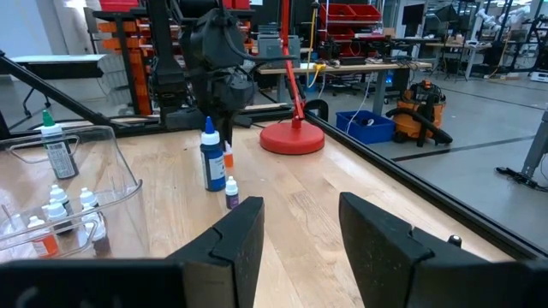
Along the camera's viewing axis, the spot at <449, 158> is 2.45 m out.
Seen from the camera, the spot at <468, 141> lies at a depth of 2.79 m.
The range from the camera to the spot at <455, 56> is 4.90 m.
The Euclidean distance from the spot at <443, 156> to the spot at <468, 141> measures 0.57 m.
